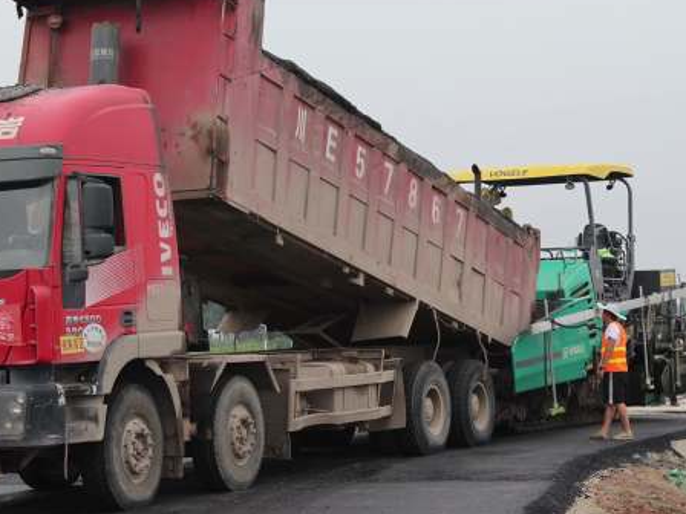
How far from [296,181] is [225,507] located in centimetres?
275

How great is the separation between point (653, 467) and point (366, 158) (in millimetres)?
4140

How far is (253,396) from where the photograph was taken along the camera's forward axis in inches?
404

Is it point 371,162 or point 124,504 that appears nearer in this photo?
point 124,504

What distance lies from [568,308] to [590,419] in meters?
2.61

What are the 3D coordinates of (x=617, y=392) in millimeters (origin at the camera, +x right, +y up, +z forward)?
(2957, -1459, 13799)

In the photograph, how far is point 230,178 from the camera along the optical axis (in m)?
9.58

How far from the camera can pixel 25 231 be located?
8251 mm

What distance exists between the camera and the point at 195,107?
9.57 meters

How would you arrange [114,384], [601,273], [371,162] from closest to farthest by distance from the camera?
[114,384], [371,162], [601,273]

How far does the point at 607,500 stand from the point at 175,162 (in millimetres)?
4182

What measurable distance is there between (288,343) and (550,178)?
4.36 m

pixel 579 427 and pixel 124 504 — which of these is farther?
pixel 579 427

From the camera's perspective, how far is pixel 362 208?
1146 centimetres

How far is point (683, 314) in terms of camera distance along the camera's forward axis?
17.3 meters

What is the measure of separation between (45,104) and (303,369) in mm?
3454

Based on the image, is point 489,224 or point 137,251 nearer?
point 137,251

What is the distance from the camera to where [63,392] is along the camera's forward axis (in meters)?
8.27

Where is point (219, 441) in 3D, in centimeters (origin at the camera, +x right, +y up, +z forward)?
(-93, -140, 981)

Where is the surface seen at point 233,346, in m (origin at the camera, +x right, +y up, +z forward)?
(-0.98, -0.80, 11.61)

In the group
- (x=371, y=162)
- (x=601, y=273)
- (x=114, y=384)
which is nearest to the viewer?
(x=114, y=384)

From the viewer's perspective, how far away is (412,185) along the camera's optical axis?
12.2 m

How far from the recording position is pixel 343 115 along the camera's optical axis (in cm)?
1120
